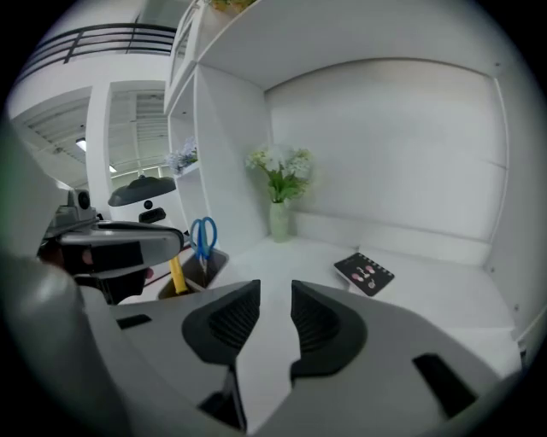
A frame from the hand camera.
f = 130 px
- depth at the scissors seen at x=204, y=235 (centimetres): 21.6
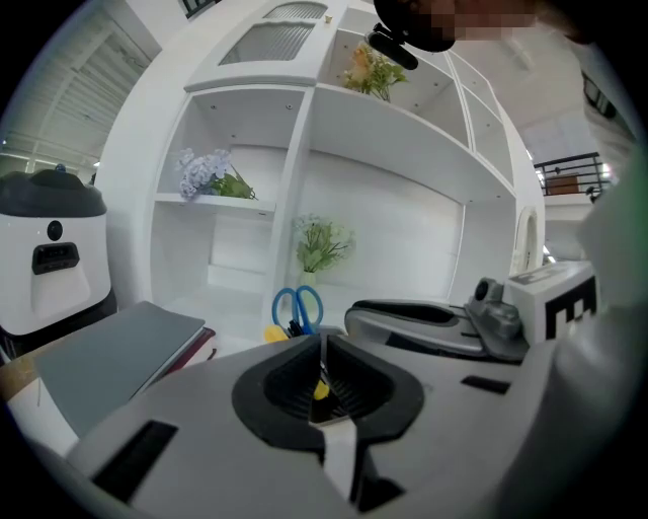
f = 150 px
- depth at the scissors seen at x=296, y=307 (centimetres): 19.4
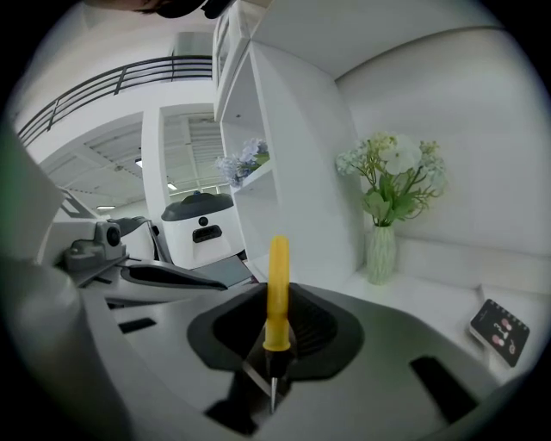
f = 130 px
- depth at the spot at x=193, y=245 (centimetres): 65.4
